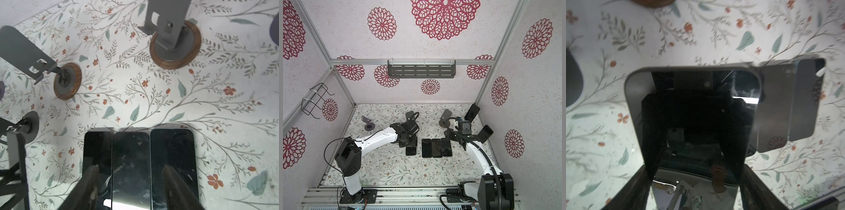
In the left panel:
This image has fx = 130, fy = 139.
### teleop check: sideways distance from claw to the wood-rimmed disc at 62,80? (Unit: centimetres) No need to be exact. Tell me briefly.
For the wood-rimmed disc at 62,80: 17 centimeters to the left.

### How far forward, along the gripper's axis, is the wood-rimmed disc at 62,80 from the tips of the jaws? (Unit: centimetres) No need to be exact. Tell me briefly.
The wood-rimmed disc at 62,80: 26 centimeters.

